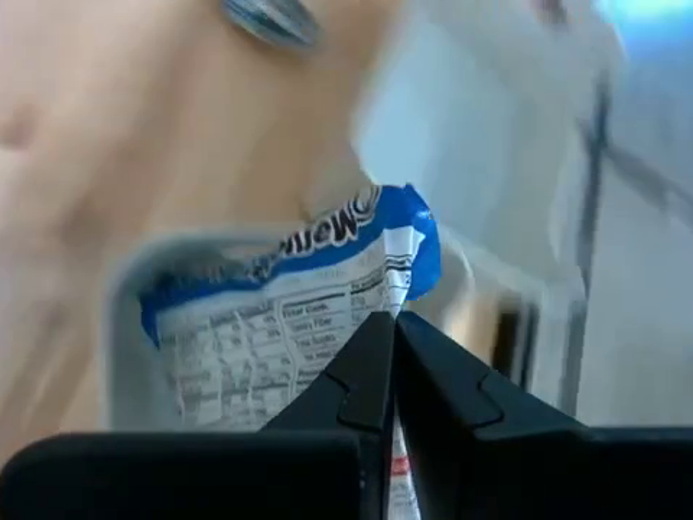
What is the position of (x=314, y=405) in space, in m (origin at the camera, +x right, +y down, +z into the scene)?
(-0.004, 0.020, 0.065)

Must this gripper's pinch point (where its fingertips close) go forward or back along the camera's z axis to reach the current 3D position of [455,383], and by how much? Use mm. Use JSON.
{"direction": "back", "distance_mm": 38}

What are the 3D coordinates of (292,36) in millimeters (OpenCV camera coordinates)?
(-28, -117, 247)

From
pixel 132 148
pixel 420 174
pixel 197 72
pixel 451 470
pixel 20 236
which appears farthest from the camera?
pixel 420 174

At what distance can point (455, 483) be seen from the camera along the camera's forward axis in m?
0.065

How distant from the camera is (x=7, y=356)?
0.187 metres

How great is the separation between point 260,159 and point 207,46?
6.5cm

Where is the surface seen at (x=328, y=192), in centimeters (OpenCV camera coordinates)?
(-1.0, -3.7, 26.1)

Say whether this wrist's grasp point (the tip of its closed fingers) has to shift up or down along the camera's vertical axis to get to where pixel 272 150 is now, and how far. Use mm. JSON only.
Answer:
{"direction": "up", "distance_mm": 77}

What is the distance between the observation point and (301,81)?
27.0 cm

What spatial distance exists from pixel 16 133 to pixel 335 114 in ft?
0.513

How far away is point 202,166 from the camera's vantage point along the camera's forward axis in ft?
0.774

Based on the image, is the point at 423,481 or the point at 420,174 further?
the point at 420,174

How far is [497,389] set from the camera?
0.068 m

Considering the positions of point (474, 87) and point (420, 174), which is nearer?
point (420, 174)

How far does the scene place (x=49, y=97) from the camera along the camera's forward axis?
8.25 inches

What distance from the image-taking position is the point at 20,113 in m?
0.203

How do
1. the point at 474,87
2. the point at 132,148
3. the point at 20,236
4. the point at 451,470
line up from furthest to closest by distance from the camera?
the point at 474,87 > the point at 132,148 > the point at 20,236 > the point at 451,470

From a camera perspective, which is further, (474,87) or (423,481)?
(474,87)

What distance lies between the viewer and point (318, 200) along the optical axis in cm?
25.7

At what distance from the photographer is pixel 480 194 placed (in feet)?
1.028

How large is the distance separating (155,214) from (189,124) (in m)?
0.050

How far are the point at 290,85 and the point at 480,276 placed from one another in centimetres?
16.6

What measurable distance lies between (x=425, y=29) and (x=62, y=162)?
0.780ft

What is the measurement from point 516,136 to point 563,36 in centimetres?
7.0

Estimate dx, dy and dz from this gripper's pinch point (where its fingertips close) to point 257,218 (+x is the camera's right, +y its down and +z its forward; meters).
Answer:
(-0.059, -0.039, 0.136)

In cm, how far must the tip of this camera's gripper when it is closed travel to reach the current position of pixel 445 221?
20.0
